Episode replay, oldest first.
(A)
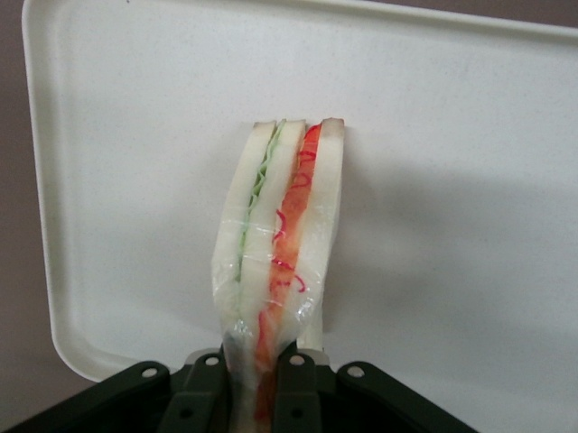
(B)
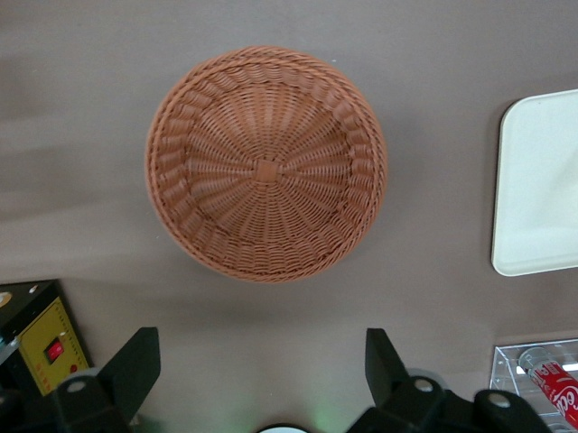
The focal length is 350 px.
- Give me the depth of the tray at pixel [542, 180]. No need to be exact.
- I'd say 49 centimeters.
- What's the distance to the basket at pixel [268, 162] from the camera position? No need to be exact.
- The depth is 46 centimeters.
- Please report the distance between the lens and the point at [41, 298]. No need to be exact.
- Its depth is about 49 centimeters.
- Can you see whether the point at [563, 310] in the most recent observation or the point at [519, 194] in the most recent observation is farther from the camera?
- The farther one is the point at [563, 310] in the most recent observation.
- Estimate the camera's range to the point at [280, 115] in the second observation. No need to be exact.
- Around 44 centimeters.
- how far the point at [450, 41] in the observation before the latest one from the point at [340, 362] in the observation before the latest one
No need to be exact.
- About 20 centimeters apart.
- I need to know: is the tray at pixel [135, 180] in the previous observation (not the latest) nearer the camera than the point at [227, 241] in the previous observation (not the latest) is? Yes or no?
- No
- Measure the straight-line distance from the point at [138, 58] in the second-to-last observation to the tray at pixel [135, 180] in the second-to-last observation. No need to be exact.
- The distance is about 7 centimeters.
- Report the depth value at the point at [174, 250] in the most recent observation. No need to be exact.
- Its depth is about 52 centimeters.
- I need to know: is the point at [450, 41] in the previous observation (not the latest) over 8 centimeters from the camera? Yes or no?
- Yes
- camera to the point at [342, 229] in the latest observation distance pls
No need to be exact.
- It's about 47 centimeters away.
